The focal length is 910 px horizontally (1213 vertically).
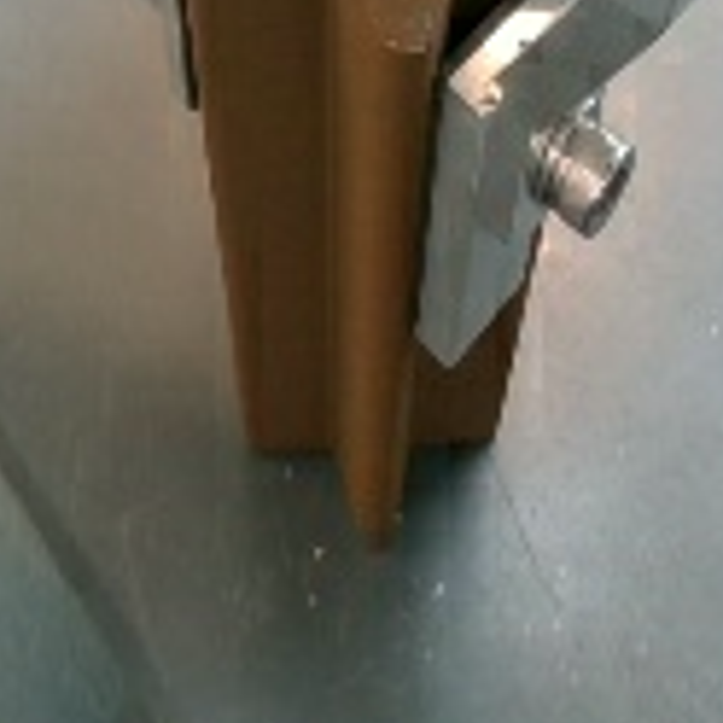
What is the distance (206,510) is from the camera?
0.615ft

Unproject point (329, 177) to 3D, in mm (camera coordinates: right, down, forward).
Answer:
(-5, -21, 135)

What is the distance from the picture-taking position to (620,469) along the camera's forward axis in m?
0.192

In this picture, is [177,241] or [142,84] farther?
[142,84]

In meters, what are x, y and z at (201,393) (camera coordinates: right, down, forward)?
(-0.035, 0.005, 0.198)

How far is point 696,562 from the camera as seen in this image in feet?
0.604

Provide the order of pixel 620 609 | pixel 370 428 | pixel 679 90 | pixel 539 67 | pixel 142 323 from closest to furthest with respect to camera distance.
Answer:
pixel 539 67
pixel 370 428
pixel 620 609
pixel 142 323
pixel 679 90

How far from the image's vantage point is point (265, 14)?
0.116 m

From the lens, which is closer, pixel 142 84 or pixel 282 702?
pixel 282 702

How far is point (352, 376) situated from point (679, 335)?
88 millimetres

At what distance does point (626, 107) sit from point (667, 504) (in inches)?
3.19

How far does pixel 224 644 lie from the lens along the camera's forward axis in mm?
176

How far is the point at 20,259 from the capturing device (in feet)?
0.698

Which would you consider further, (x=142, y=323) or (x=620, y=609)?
(x=142, y=323)

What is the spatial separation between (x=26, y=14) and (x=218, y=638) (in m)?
0.148

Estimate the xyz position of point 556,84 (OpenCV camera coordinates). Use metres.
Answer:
(0.023, -0.024, 0.108)

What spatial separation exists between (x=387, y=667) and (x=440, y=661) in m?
0.010

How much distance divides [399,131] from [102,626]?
0.349 ft

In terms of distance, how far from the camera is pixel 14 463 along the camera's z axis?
19.1 cm

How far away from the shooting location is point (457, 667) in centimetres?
17.5

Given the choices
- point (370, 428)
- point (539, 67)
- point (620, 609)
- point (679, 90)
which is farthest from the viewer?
point (679, 90)

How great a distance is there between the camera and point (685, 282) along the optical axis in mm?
210

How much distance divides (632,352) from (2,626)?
0.445ft
